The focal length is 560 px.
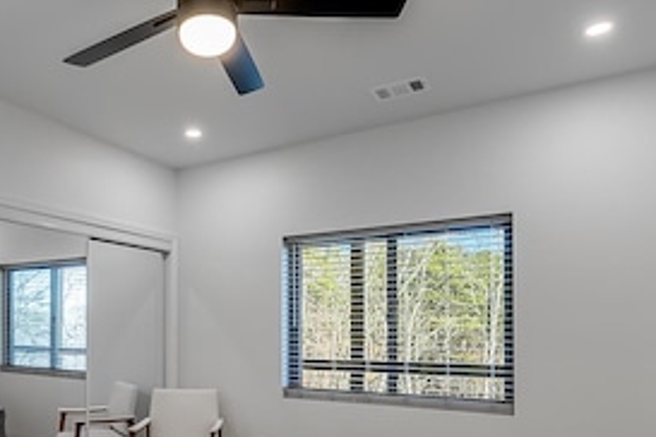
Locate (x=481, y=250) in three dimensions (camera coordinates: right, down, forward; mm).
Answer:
(896, 250, 3755)

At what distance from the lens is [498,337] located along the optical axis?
142 inches

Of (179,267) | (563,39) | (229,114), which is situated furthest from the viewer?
(179,267)

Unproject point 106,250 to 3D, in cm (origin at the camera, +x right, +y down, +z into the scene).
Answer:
(-162, 24, 386)

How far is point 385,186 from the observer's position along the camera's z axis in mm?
3999

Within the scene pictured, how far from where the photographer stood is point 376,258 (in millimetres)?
4043

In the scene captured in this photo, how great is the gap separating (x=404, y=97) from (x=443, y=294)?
1244 mm

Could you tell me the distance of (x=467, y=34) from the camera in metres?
3.00

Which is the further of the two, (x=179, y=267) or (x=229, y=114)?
(x=179, y=267)

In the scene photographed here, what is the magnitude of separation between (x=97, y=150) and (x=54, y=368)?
1.55 metres

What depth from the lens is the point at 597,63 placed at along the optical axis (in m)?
3.40

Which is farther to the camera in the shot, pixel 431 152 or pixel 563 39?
pixel 431 152

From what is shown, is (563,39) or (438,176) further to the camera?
(438,176)

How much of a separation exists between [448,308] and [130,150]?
252 centimetres

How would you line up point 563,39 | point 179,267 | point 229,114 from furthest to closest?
point 179,267, point 229,114, point 563,39

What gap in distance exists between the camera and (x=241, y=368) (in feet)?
13.6

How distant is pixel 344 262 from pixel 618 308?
164 cm

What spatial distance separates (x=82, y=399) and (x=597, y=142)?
347 cm

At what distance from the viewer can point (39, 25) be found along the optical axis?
8.24ft

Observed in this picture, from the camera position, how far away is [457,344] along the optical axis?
12.2 ft

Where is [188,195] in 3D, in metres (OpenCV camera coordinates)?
(-1.19, -0.16, 4.59)

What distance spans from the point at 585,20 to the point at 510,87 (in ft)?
2.17

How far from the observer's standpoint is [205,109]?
3.57 meters
